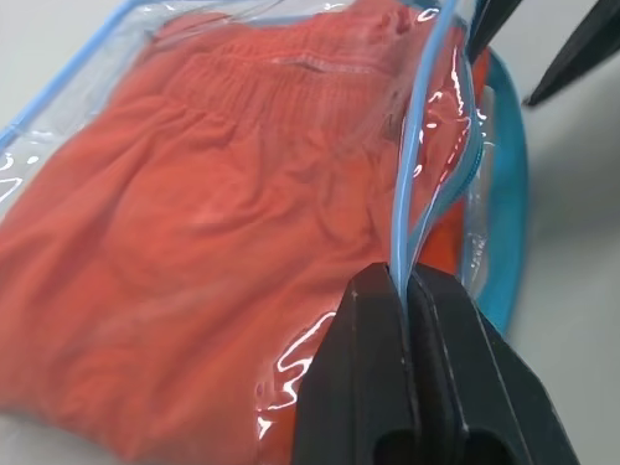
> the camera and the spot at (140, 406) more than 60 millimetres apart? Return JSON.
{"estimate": true}
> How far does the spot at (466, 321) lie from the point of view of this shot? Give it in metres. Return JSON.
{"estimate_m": 0.069}
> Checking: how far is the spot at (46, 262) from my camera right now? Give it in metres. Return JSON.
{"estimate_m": 0.165}
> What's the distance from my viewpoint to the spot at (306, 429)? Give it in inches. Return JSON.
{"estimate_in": 2.3}
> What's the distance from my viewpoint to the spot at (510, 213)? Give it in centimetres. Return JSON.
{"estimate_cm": 17.0}
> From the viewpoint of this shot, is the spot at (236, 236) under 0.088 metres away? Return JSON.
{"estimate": false}
